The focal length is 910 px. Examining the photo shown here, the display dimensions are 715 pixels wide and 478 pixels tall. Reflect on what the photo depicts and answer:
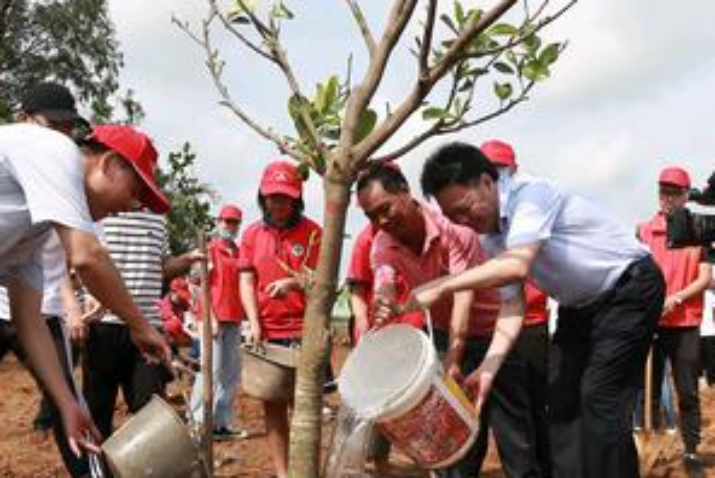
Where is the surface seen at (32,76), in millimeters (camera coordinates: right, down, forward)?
(-8182, -4120, 24251)

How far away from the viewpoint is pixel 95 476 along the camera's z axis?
4405 mm

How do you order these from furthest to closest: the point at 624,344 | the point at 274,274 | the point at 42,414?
the point at 42,414
the point at 274,274
the point at 624,344

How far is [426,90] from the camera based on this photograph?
3.14 metres

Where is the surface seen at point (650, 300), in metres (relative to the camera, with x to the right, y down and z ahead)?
(1.27, 0.27, 3.85)

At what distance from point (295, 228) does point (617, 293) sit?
2424 millimetres

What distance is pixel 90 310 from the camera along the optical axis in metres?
5.21

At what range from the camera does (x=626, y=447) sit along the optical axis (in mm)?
3770

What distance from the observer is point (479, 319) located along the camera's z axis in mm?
4902

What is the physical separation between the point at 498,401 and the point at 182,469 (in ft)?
6.46

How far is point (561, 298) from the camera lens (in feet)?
13.1

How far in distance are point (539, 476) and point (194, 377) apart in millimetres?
2048

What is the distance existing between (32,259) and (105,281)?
675 mm

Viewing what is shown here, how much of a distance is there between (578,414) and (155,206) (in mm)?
1977

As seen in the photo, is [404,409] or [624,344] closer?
[404,409]

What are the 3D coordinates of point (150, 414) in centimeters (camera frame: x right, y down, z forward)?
(-78, 67, 356)

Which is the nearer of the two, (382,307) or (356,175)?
(356,175)

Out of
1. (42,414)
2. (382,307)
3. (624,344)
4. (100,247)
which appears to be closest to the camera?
(100,247)

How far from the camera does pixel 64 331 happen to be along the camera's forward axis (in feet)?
15.8

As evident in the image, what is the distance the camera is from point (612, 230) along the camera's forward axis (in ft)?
12.9

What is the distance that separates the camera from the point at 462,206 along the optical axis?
3.87m

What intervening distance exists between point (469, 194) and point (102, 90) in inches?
875

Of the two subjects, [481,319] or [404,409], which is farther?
[481,319]
